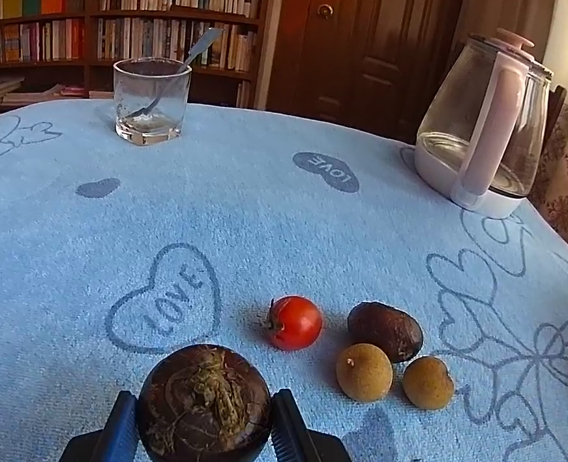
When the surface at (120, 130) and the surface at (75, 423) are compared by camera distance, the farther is the surface at (120, 130).
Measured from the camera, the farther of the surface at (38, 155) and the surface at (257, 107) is the surface at (257, 107).
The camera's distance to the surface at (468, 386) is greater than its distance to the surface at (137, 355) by 3.2 centimeters.
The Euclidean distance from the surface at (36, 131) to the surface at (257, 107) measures 163.9 centimeters.
